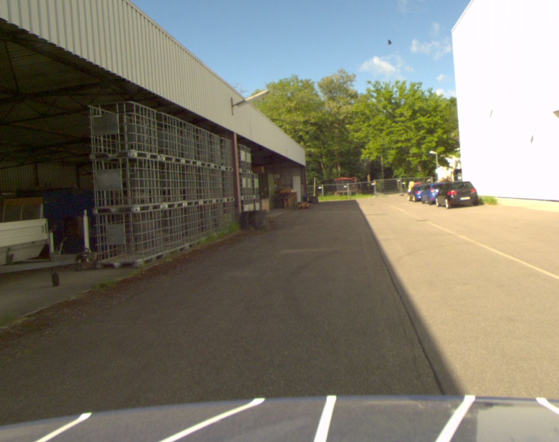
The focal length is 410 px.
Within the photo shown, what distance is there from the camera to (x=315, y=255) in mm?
10168

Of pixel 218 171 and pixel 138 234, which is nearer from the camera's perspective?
pixel 138 234

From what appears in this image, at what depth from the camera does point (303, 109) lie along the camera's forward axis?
171 feet

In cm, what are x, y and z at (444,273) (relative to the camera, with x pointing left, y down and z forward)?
(-307, 96, 718)

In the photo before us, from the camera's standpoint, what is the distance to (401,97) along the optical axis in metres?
49.5

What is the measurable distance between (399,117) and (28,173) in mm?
41594

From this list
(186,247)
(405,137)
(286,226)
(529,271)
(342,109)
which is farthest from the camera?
(342,109)

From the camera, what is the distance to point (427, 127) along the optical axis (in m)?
48.6

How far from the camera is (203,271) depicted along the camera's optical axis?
30.2 feet

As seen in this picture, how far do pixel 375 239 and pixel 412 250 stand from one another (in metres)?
2.13

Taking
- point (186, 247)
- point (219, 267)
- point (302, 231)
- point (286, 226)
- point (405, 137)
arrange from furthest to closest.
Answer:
point (405, 137)
point (286, 226)
point (302, 231)
point (186, 247)
point (219, 267)

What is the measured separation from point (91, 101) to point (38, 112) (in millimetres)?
2203

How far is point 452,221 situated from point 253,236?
8118mm

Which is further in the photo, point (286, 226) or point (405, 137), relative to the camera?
point (405, 137)

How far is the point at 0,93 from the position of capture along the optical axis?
13.2 metres

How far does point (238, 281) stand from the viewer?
26.5 ft

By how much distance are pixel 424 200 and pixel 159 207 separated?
71.5 ft

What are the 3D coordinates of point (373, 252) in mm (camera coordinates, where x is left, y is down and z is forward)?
(-2420, 762, 9976)

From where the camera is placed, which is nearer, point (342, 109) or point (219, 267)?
point (219, 267)

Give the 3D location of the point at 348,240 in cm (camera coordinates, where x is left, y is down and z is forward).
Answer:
(-221, 56, 1227)

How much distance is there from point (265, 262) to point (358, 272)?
2694mm

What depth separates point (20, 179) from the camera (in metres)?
25.5

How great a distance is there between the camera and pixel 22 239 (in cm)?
818
